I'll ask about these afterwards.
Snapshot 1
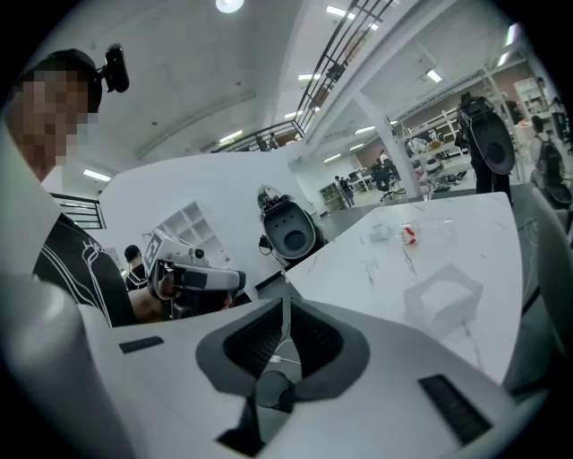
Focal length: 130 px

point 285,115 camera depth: 5.10 m
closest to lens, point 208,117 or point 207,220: point 207,220
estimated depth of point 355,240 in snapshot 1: 0.55 m
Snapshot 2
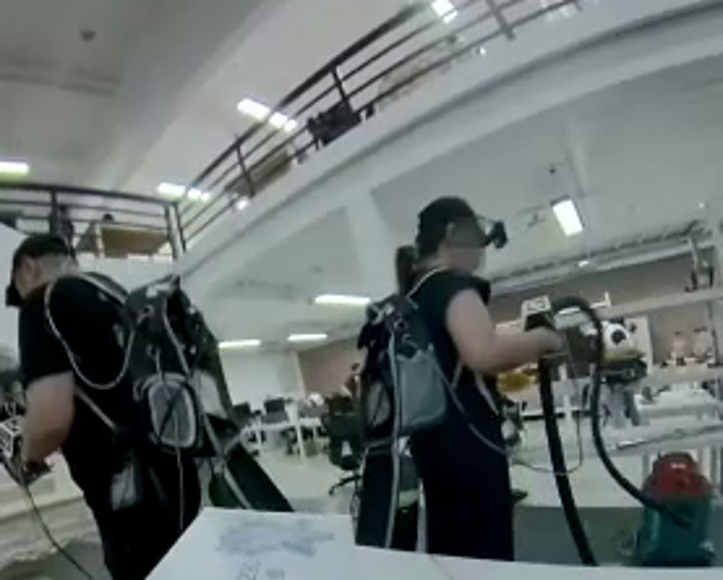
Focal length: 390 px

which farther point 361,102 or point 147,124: point 147,124
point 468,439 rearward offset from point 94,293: 0.19 m
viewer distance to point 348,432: 4.12 m
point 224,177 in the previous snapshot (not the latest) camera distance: 2.08 m
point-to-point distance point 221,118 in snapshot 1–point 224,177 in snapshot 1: 4.38 m
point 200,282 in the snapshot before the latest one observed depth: 0.15 m
